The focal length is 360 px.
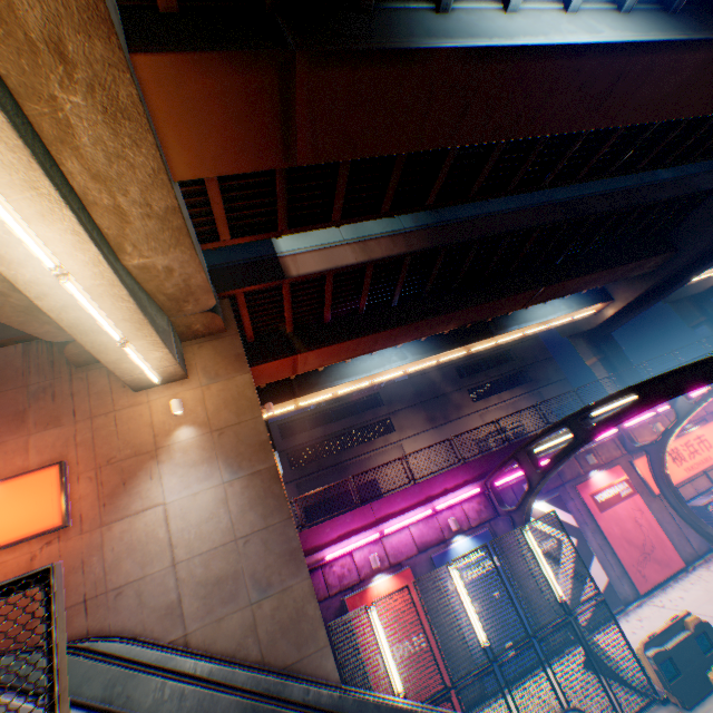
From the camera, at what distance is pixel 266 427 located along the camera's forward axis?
10688mm

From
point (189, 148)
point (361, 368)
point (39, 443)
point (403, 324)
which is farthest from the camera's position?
point (361, 368)

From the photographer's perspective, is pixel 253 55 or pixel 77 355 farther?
pixel 77 355

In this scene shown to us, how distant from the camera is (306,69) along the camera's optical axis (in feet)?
20.4

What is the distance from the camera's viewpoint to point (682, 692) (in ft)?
28.7

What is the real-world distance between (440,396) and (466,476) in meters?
24.9

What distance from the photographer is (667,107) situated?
415 inches

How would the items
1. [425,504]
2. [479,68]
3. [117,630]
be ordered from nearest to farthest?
[479,68] < [117,630] < [425,504]

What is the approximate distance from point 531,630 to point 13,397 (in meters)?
15.6

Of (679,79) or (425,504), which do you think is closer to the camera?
(679,79)

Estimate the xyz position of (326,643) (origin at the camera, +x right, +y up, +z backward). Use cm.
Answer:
(-71, -691, -859)

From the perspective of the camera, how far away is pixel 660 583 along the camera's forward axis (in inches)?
564

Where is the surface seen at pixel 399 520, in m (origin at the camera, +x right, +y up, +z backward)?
(1.66, -6.36, -13.80)

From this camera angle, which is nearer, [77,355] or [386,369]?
[77,355]

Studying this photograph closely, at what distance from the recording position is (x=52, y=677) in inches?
59.7

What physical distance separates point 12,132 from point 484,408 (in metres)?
40.7

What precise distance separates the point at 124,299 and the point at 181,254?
1.45 metres

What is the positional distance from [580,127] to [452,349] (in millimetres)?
14821

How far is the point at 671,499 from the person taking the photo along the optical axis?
48.3 ft

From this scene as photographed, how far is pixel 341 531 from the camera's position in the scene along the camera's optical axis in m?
13.6

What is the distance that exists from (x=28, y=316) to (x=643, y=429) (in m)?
23.7

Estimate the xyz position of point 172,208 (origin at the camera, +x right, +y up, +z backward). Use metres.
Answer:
(-3.42, 2.74, -6.62)

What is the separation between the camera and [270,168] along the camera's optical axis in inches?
298
